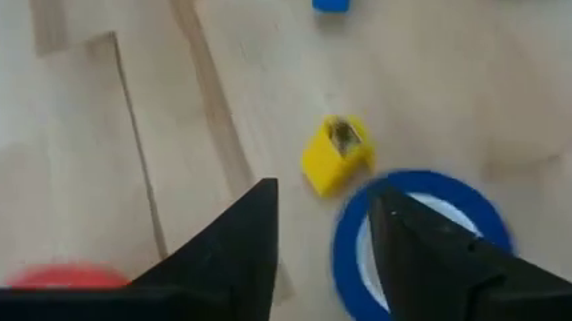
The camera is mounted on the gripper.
> In the direction the gripper is pointing, how far off is the blue tape roll? No need to be exact. Reply in plain English.
It's 4 cm.
> Would the gripper have to move left or right to meet the blue tape roll? Reply in plain English.
Right, I think.
